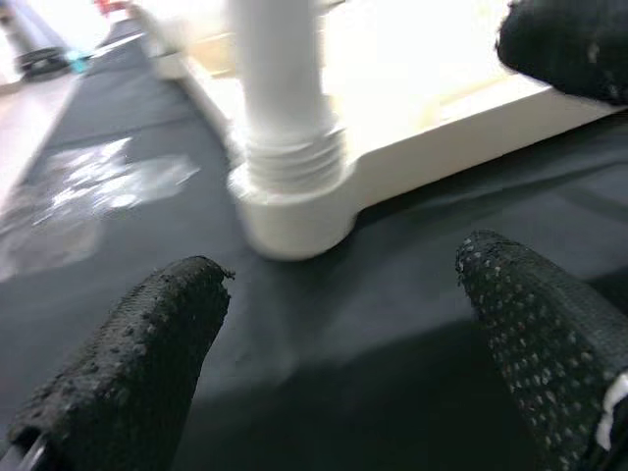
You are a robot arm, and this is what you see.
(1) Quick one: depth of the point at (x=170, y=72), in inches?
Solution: 15 inches from the camera.
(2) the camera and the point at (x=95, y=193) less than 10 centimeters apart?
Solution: nope
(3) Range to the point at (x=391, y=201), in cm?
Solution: The depth is 21 centimeters.
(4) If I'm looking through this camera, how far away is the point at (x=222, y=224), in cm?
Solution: Its depth is about 21 centimeters.
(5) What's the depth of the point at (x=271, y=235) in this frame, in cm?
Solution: Roughly 17 centimeters from the viewpoint.
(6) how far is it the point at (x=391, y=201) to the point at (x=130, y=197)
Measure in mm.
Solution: 155 millimeters or so.
